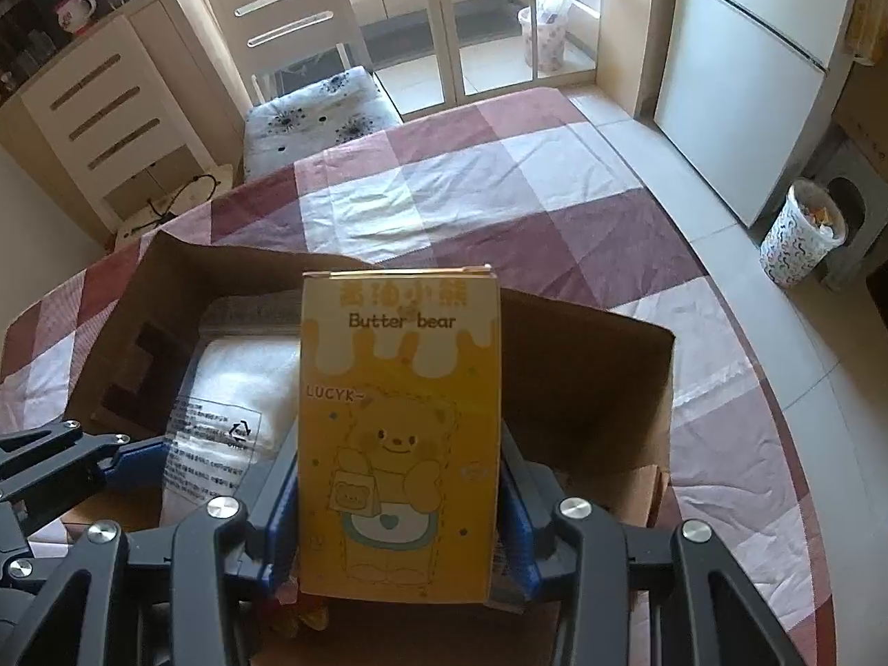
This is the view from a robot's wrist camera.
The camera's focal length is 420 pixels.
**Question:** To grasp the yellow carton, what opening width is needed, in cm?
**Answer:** Maybe 4.6 centimetres.

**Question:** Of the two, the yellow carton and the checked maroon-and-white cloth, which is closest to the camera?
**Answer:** The yellow carton is closer to the camera.

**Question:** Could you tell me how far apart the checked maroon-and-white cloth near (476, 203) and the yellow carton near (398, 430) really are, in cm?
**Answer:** 30.7 centimetres

